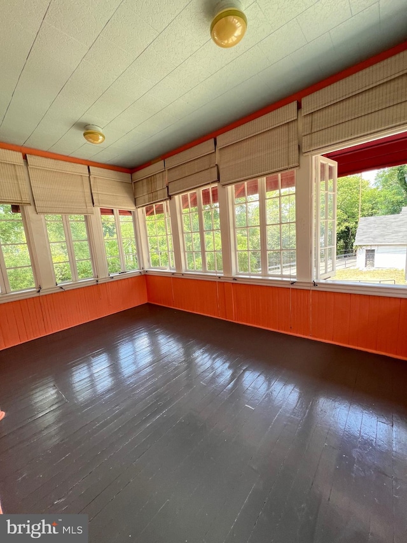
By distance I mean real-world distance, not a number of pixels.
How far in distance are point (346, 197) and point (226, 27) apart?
11.5 feet

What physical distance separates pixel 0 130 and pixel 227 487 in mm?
4364

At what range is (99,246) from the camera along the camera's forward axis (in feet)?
14.2

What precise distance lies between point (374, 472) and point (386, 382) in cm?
98

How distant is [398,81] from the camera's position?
1892mm

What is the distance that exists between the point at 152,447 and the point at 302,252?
2.49m

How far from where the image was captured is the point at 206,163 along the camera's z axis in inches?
134

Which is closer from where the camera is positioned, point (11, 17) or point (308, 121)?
point (11, 17)

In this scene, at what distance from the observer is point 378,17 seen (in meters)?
1.63

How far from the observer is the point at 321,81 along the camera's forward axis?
90.7 inches

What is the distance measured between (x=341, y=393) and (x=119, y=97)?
142 inches

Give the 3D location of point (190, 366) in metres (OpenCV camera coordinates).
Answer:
(-0.15, 1.08, 2.49)

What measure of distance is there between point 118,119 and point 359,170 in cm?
313

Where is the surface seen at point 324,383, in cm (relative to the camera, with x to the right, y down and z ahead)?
(113, 105, 204)

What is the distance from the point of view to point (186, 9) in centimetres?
146

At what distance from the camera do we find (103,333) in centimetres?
357

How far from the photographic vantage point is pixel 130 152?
12.6 feet

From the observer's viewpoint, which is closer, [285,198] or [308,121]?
[308,121]

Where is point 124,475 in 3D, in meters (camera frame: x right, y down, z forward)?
(-0.50, 1.28, 1.37)

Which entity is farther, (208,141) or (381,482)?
(208,141)

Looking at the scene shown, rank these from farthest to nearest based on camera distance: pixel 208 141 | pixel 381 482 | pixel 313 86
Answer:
pixel 208 141
pixel 313 86
pixel 381 482

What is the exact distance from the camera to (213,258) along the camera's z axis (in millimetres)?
3842

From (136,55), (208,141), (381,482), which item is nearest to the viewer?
(381,482)
